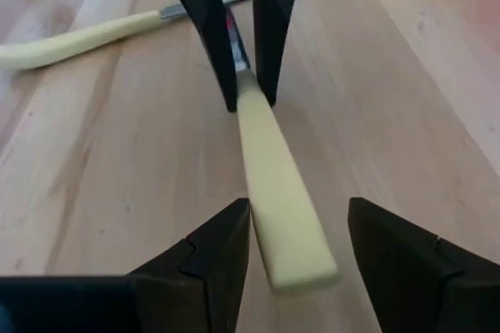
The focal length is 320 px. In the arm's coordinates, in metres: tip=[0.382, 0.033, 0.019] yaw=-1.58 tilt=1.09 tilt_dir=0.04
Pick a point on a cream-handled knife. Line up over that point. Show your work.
Cream-handled knife: pixel (34, 54)
Where the gripper would land: (299, 210)
Gap right in the picture ≈ -0.161 m
Gap up in the picture ≈ 0.124 m
Picture right, in the arm's axes = (cos(yaw), sin(yaw)) = (cos(-1.58), sin(-1.58)) = (-0.009, -1.000)
Picture up, in the arm's axes = (-sin(yaw), cos(yaw)) = (1.000, -0.009)
Move = gap right × picture right + gap up × picture up = -0.161 × (-0.009, -1.000) + 0.124 × (1.000, -0.009) = (0.125, 0.160) m
Target = tip + move = (0.382, 0.033) + (0.125, 0.160) = (0.507, 0.193) m
Length of the move = √(0.125² + 0.160²) = 0.203 m
Lined up before moving (within 0.02 m)? 0.203 ≥ 0.02, so no
